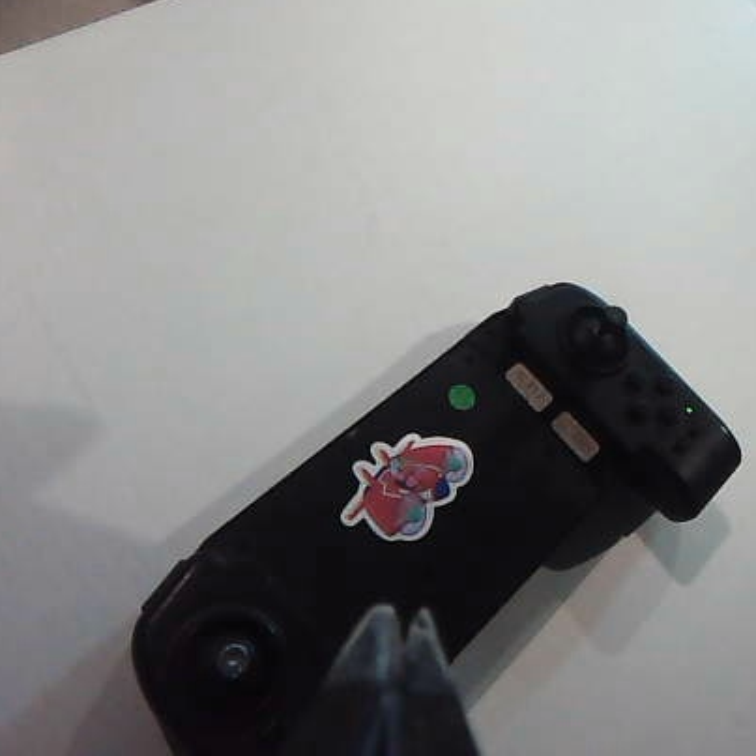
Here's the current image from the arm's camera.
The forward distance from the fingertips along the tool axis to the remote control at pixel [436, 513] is 154 millimeters.
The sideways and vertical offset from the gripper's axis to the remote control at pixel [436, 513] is 8 millimeters left and 122 millimeters down.
